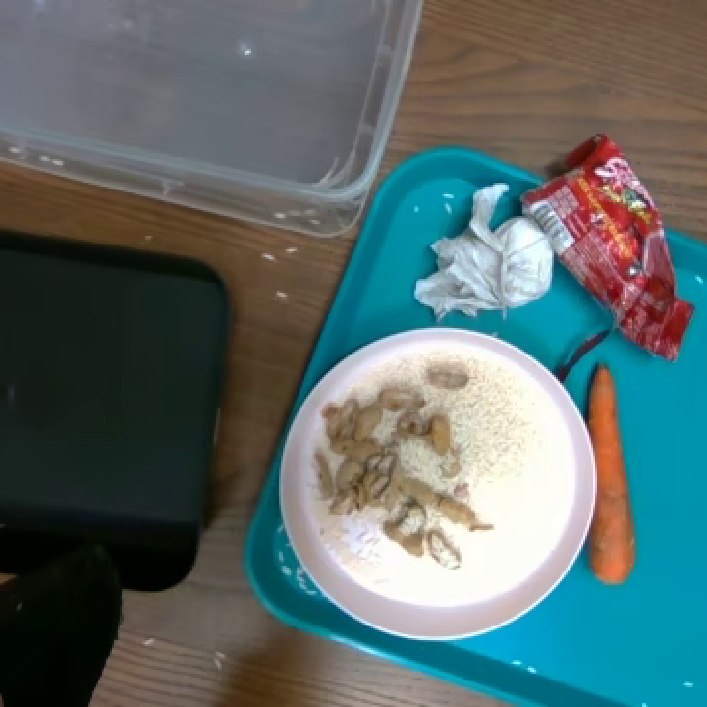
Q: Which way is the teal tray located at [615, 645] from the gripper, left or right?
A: right
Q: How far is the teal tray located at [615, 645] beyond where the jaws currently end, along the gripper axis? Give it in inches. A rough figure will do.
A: 8
